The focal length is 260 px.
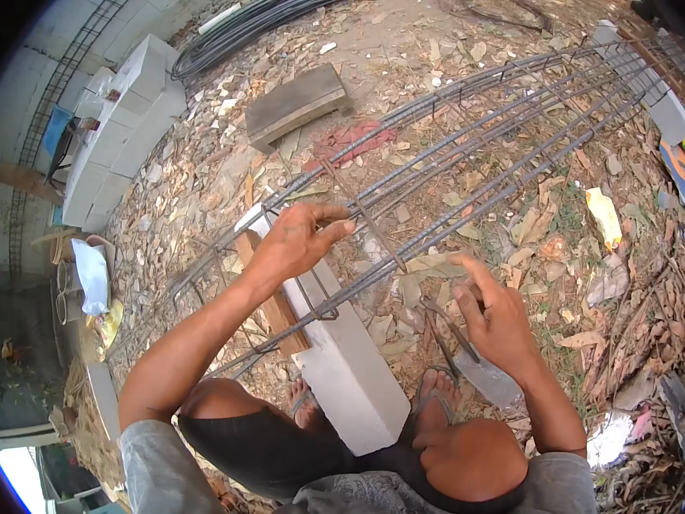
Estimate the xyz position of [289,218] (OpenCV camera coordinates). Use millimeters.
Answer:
(-63, -46, 309)

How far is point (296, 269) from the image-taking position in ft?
0.971

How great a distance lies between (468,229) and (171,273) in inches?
45.07

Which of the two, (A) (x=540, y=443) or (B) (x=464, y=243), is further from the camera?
(B) (x=464, y=243)

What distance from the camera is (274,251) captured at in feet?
0.945

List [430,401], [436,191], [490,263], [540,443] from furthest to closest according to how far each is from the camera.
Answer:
[436,191] > [490,263] > [430,401] > [540,443]

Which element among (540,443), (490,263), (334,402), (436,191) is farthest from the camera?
(436,191)

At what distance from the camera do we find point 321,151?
2.480 feet

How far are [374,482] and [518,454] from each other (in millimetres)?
182

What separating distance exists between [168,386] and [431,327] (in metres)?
0.566

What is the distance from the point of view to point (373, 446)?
1.324ft

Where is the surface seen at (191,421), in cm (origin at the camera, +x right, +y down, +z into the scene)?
(-20.6, 21.3, 25.5)

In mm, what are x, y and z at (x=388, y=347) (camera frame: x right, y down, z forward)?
(113, 225, 623)

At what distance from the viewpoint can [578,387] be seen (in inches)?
15.03

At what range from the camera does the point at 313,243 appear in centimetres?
30.8

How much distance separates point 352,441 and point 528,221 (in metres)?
0.650

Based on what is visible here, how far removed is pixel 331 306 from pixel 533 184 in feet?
1.980

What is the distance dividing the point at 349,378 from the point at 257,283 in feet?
0.916

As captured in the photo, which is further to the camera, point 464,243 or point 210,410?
point 464,243

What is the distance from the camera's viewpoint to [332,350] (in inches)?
18.24

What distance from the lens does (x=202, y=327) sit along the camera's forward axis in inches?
9.97

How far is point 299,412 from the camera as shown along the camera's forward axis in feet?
1.970

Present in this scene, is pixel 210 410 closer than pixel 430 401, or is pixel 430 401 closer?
pixel 210 410
